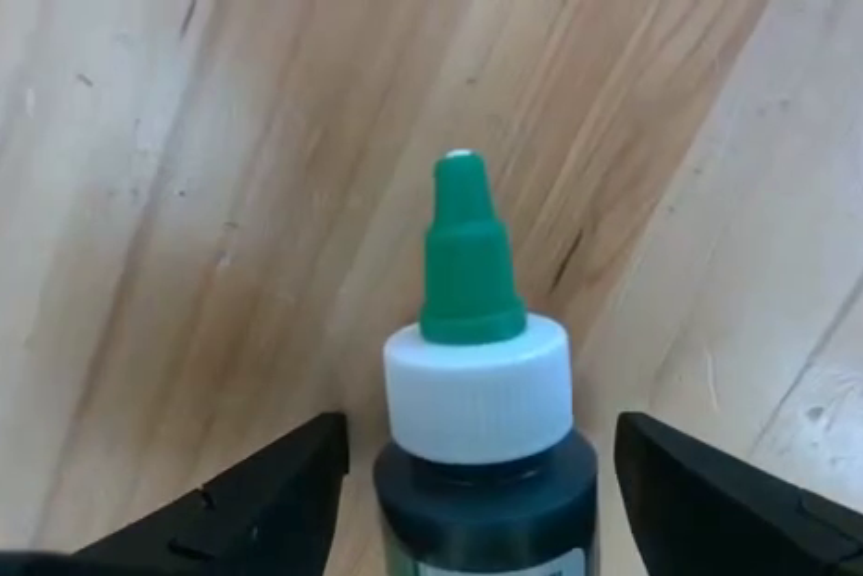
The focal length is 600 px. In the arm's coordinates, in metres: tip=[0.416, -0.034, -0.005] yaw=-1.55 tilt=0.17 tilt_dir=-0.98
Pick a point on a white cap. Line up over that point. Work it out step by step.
White cap: at (480, 397)
Where the gripper would land: (483, 443)
Error right in the picture ≈ -0.007 m
Error up in the picture ≈ 0.019 m
Picture right, in the arm's axes = (cos(yaw), sin(yaw)) = (cos(-1.55), sin(-1.55)) = (0.021, -1.000)
Picture up, in the arm's axes = (-sin(yaw), cos(yaw)) = (1.000, 0.021)
Move = error right × picture right + error up × picture up = -0.007 × (0.021, -1.000) + 0.019 × (1.000, 0.021) = (0.019, 0.007) m
New position = tip + move = (0.416, -0.034) + (0.019, 0.007) = (0.435, -0.027) m
Distance to move = √(0.019² + 0.007²) = 0.02025 m
Lined up before the move (within 0.02 m)? 0.02025 ≥ 0.02, so no
